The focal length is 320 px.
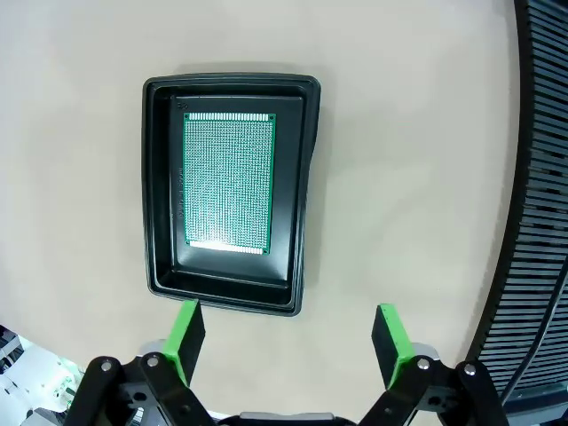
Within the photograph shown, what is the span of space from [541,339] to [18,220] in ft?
2.123

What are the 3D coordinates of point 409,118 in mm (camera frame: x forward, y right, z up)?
(229, 100, 82)

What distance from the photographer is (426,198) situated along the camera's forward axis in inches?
9.59

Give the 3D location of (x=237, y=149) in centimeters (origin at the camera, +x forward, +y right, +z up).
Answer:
(25.4, -3.8, 5.9)

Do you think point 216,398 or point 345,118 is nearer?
point 345,118

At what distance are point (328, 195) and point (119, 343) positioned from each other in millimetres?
310

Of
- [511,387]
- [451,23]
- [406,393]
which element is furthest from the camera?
[511,387]

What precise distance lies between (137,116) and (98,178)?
7.8cm

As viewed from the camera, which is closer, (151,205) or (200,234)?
(151,205)

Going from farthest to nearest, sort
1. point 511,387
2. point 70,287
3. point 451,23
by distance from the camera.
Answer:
1. point 70,287
2. point 511,387
3. point 451,23

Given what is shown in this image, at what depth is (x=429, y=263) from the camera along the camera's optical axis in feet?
0.846

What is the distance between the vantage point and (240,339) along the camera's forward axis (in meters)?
0.307

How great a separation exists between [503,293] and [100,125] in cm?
41.3

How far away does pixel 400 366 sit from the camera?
9.4cm

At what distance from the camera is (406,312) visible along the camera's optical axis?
273 mm

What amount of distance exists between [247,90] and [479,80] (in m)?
0.193

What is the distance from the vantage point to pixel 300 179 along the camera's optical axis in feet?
0.752

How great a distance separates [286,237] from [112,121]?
20.0 cm

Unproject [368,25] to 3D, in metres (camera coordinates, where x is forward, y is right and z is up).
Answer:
(0.212, 0.068, 0.156)

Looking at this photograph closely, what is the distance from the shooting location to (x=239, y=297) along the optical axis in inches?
10.45

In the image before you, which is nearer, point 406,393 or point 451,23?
point 406,393

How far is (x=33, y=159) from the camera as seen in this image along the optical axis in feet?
0.953

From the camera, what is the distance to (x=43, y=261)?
329 mm
